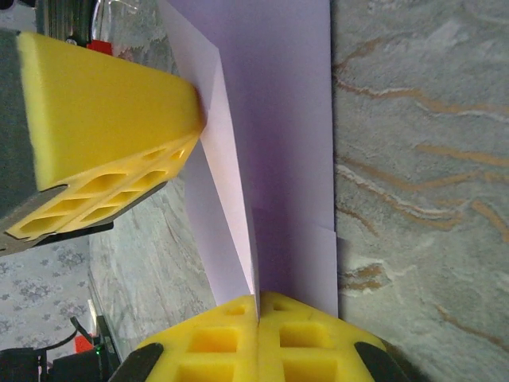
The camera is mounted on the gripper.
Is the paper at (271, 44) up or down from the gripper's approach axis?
up
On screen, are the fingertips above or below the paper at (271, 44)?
below
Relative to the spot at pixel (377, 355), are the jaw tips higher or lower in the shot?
higher
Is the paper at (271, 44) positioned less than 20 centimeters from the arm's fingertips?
yes
